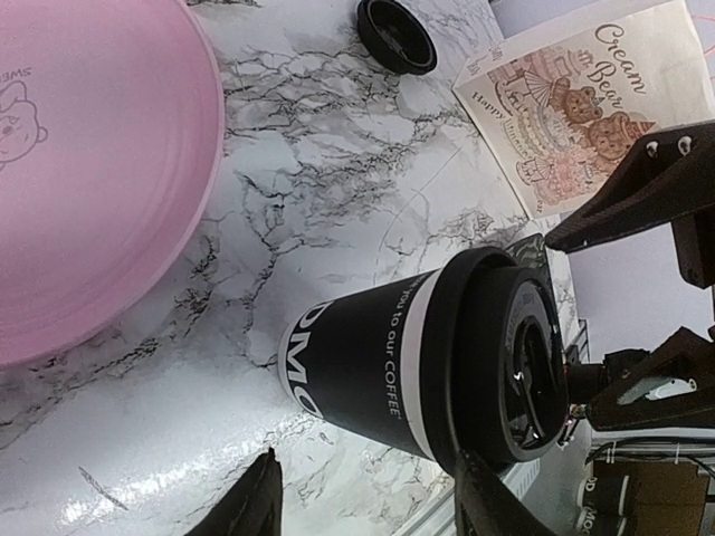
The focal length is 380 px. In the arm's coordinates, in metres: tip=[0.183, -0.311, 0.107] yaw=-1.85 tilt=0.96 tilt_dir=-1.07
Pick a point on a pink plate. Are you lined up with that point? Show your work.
Pink plate: at (113, 99)
Where the gripper would land if lowered straight down: (219, 416)
Error right in the image ≈ -0.070 m
Error up in the image ≈ 0.142 m
Image right, in the arm's axes = (cos(yaw), sin(yaw)) = (cos(-1.85), sin(-1.85)) = (-0.276, -0.961)
Image up, in the arm's axes = (-sin(yaw), cos(yaw)) = (0.961, -0.276)
Move = error right × image right + error up × image up = -0.070 × (-0.276, -0.961) + 0.142 × (0.961, -0.276) = (0.156, 0.028) m
Goal = tip + move = (0.183, -0.311) + (0.156, 0.028) = (0.339, -0.283) m
Length of the move = √(0.156² + 0.028²) = 0.158 m
Lined up (within 0.02 m)? 0.158 ≥ 0.02, so no
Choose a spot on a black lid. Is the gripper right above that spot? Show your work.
Black lid: at (388, 17)
Where the gripper would land if lowered straight down: (219, 416)
Error right in the image ≈ 0.120 m
Error up in the image ≈ 0.325 m
Image right, in the arm's axes = (cos(yaw), sin(yaw)) = (cos(-1.85), sin(-1.85)) = (-0.276, -0.961)
Image up, in the arm's axes = (-sin(yaw), cos(yaw)) = (0.961, -0.276)
Move = error right × image right + error up × image up = 0.120 × (-0.276, -0.961) + 0.325 × (0.961, -0.276) = (0.279, -0.205) m
Goal = tip + move = (0.183, -0.311) + (0.279, -0.205) = (0.462, -0.516) m
Length of the move = √(0.279² + (-0.205)²) = 0.346 m
Lined up (within 0.02 m)? 0.346 ≥ 0.02, so no
